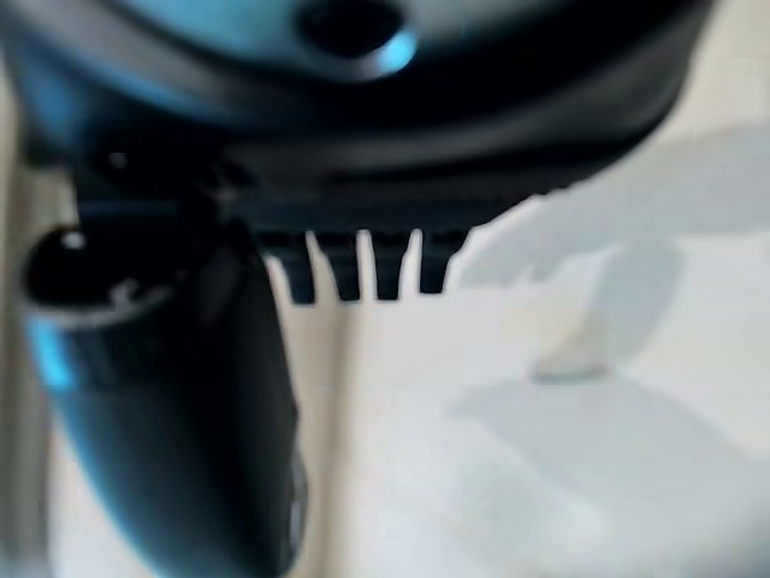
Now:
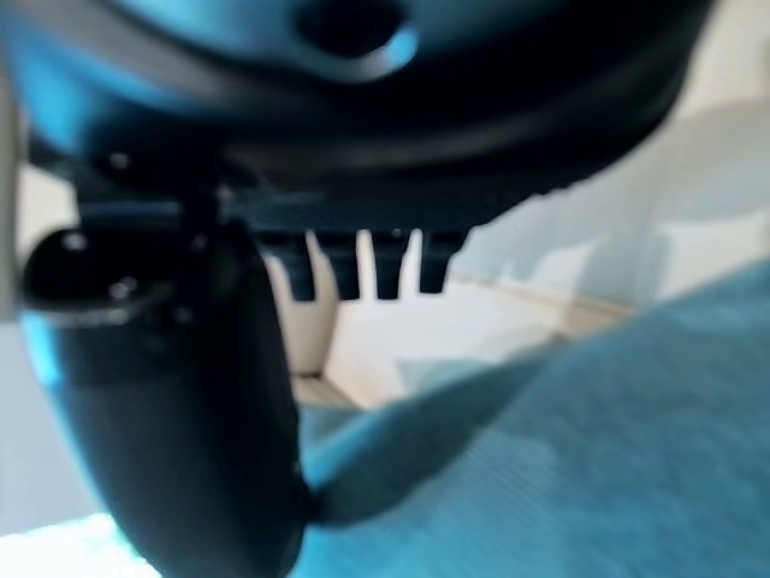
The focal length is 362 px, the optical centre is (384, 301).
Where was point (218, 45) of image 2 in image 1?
on the gripper
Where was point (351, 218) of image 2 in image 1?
on the gripper
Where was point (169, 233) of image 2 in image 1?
on the gripper
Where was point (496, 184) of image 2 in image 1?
on the gripper
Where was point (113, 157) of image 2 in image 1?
on the gripper
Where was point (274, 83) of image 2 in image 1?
on the gripper
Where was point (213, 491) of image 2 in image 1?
on the gripper
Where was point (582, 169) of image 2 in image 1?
on the gripper
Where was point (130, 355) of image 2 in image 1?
on the gripper
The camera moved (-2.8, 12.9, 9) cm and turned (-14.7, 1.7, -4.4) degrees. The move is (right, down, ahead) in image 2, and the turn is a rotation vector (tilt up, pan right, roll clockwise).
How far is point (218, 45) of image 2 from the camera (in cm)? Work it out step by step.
Match in image 1: it moves with the camera, so can't triangulate
Depth by eye ≈ 4.6 cm
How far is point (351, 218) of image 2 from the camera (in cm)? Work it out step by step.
Match in image 1: it moves with the camera, so can't triangulate
Depth by eye ≈ 8.1 cm
